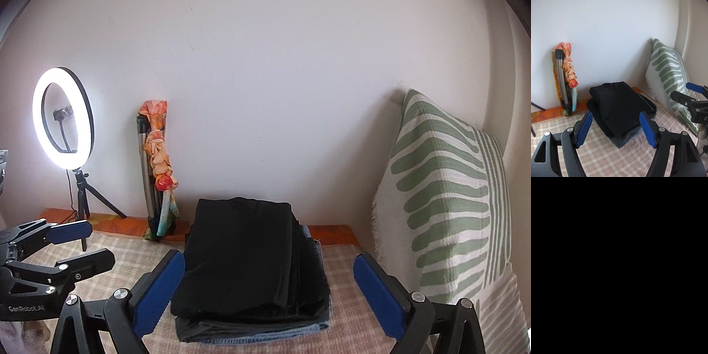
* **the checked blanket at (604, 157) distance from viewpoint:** 22 centimeters
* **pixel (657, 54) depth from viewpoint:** 51 centimeters
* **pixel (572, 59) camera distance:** 30 centimeters
